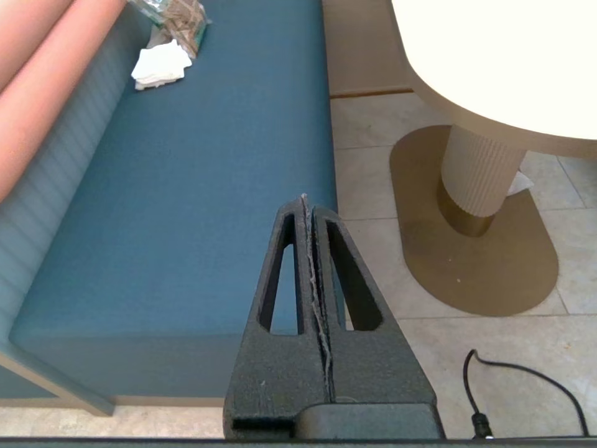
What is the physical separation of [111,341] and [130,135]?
502mm

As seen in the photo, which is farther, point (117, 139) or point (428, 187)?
point (428, 187)

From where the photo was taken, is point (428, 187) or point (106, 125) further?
point (428, 187)

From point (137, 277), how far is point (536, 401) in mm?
875

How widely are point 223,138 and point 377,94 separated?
1.016 m

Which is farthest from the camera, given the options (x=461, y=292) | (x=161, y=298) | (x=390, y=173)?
(x=390, y=173)

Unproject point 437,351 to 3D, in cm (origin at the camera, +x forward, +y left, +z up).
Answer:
(97.5, -32.6, -30.1)

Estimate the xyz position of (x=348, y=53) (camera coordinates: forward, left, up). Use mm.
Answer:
(1587, -190, 661)

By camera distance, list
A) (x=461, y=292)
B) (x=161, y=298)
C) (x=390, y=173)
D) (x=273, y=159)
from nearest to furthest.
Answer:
1. (x=161, y=298)
2. (x=273, y=159)
3. (x=461, y=292)
4. (x=390, y=173)

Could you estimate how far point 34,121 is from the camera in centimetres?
69.4

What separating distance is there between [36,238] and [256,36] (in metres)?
0.807

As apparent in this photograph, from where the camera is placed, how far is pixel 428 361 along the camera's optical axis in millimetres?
966

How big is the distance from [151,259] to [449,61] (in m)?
0.549

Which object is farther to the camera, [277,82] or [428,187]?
[428,187]

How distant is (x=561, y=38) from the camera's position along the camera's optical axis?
1.497ft

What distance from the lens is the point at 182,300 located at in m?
0.633

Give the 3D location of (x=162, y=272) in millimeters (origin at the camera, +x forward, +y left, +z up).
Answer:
(679, 234, -83)

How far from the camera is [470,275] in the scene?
3.588 ft

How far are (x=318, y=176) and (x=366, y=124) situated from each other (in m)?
0.805

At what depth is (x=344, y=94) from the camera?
1716 millimetres

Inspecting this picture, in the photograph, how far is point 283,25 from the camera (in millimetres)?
1188

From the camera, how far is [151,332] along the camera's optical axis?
2.078 ft

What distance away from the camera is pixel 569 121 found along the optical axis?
37.7 centimetres
